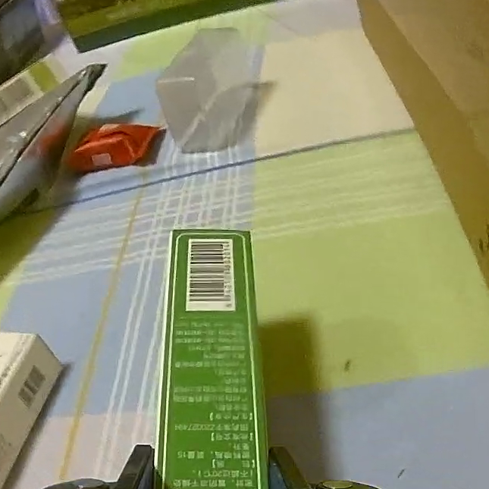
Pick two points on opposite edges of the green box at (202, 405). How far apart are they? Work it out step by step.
Physical size ≈ 2.5 cm
Endpoints: (160, 405), (264, 405)
Size in pixels = 264 - 160 = 104 px
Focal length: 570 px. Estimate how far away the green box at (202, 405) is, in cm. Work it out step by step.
Depth = focal length × physical size / size in pixels = 570 × 2.5 / 104 = 13.7 cm
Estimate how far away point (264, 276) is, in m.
0.270
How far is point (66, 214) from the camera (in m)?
0.361
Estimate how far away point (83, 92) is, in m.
0.378
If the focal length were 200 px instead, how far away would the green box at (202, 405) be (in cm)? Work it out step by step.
Depth = focal length × physical size / size in pixels = 200 × 2.5 / 104 = 4.8 cm
